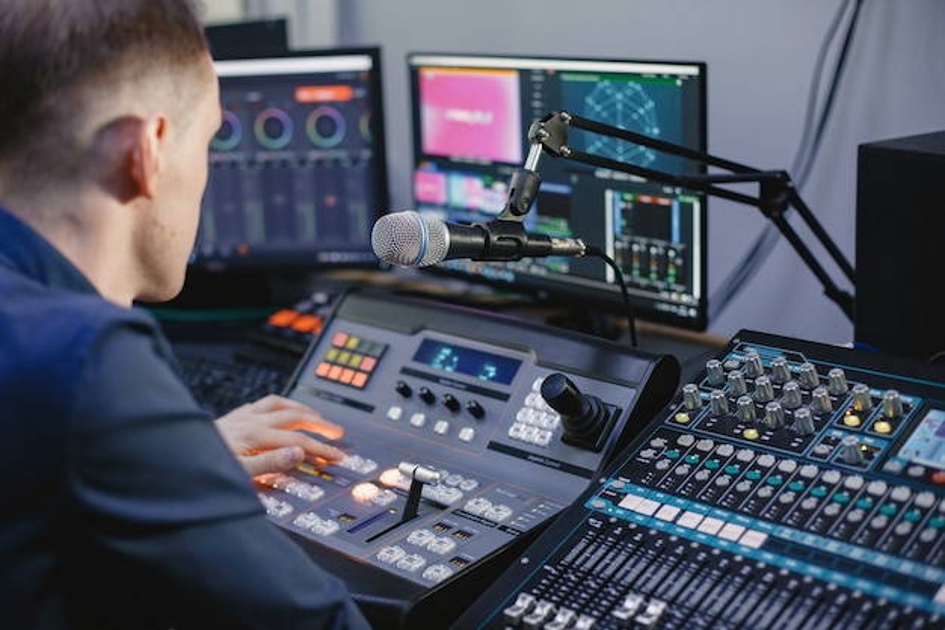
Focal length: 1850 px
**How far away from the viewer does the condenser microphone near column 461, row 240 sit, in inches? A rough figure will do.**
60 in

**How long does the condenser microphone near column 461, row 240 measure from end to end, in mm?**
179 mm

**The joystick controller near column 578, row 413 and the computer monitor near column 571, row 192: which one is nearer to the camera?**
the joystick controller

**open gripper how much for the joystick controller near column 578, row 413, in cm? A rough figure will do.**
4 cm

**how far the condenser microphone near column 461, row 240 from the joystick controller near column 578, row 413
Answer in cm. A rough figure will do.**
19 cm

